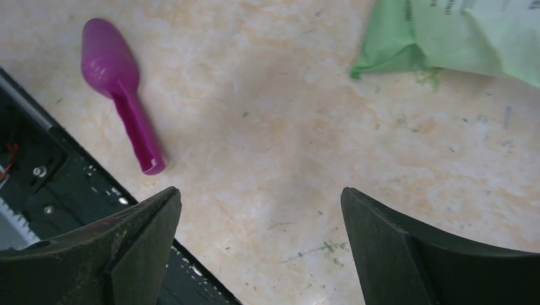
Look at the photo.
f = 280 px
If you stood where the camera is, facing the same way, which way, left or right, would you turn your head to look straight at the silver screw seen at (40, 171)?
Left
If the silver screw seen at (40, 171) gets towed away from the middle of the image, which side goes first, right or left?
Left
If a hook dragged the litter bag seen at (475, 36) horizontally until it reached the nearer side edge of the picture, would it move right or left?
Right
